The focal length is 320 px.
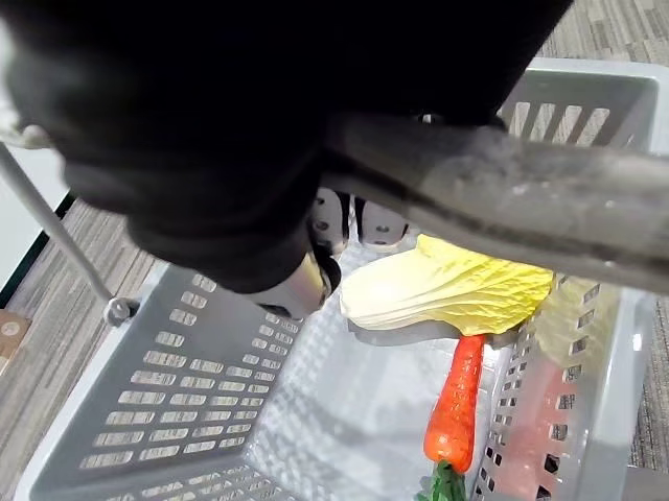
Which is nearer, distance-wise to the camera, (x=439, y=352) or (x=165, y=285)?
(x=165, y=285)

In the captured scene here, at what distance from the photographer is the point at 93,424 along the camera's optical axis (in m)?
0.192

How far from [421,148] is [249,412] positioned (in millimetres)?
343

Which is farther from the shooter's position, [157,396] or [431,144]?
[157,396]

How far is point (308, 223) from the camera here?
0.098 meters

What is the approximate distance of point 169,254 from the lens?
0.065 metres

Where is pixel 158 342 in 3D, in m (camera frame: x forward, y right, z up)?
(0.218, -0.116, -0.055)

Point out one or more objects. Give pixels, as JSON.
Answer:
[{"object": "pale yellow cabbage", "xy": [450, 293]}]

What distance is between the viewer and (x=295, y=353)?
1.210 feet

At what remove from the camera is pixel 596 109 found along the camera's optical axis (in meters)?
0.193

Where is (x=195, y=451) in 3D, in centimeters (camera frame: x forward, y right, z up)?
(28.1, -11.6, -16.8)

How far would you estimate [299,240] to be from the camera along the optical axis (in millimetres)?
73

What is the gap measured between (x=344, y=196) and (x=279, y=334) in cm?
27.3

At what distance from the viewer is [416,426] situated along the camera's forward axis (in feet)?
1.012

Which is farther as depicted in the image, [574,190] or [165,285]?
[165,285]

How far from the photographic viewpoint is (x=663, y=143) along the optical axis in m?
0.141

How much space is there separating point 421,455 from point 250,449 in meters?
0.179

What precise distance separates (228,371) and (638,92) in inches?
13.52
